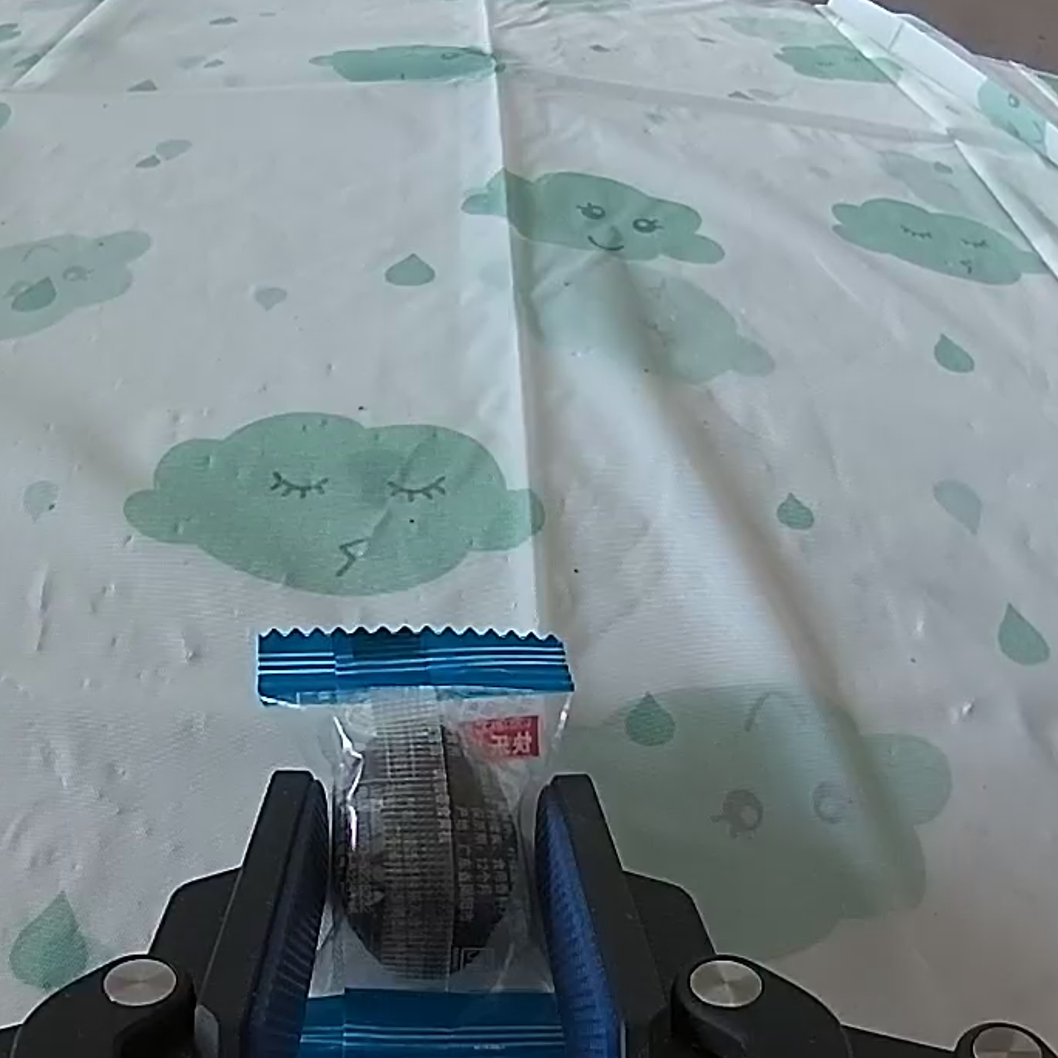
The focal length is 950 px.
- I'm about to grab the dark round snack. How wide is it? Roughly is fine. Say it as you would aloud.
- Two centimetres.
